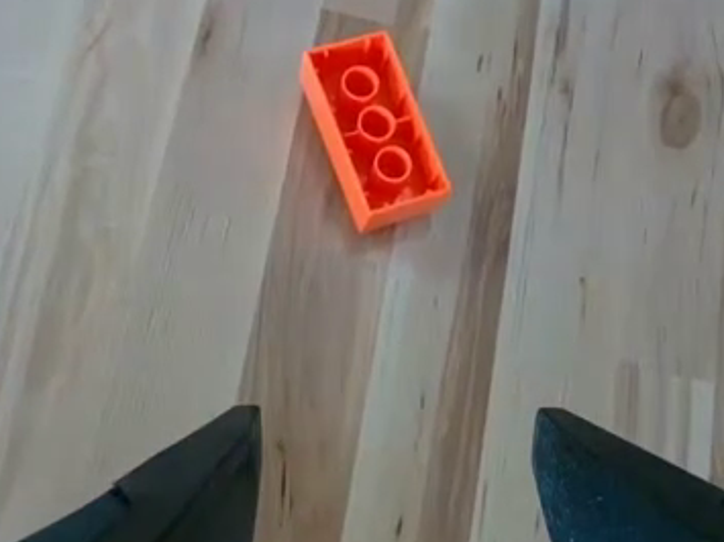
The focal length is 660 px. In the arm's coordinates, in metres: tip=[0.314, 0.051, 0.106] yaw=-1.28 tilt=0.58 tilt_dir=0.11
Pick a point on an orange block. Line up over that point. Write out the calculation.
Orange block: pixel (376, 127)
Going straight down, the gripper lands at: (338, 460)
Error right in the image ~ 0.012 m
Error up in the image ~ 0.116 m
Image right, in the arm's axes = (cos(yaw), sin(yaw)) = (cos(-1.28), sin(-1.28)) = (0.287, -0.958)
Image up, in the arm's axes = (-sin(yaw), cos(yaw)) = (0.958, 0.287)
Move = error right * image right + error up * image up = 0.012 * (0.287, -0.958) + 0.116 * (0.958, 0.287) = (0.115, 0.022) m
Target = tip + move = (0.314, 0.051) + (0.115, 0.022) = (0.429, 0.073) m
Length of the move = sqrt(0.115**2 + 0.022**2) = 0.117 m
Already lined up (within 0.02 m)? 0.117 >= 0.02, so no
